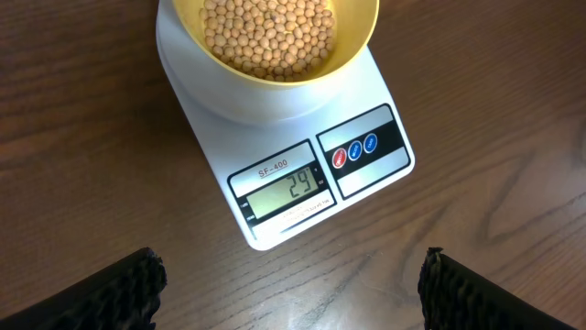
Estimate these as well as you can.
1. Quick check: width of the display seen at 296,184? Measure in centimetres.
1.9 centimetres
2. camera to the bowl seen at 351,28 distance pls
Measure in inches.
7.7 inches
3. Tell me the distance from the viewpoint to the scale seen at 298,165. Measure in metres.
0.225 metres
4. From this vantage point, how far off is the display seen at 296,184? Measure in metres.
0.225 metres
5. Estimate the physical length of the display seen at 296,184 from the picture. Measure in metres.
0.052 metres
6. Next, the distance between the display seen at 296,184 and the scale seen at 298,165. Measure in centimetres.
1.5 centimetres
